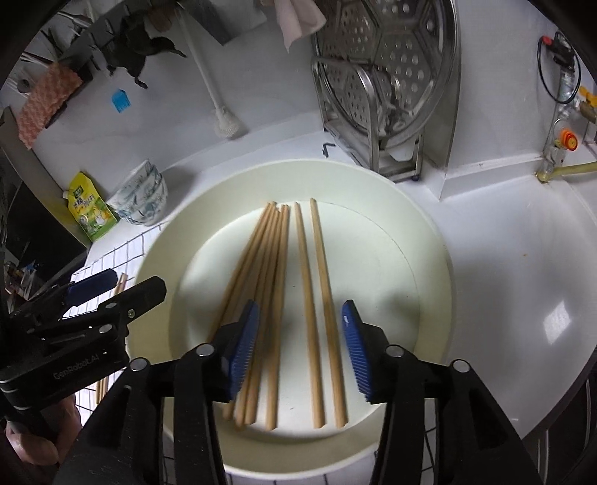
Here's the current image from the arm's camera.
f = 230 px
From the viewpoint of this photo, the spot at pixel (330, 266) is 22cm away.
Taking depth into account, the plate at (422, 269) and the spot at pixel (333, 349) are 10cm apart.
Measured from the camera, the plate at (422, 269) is 18cm away.
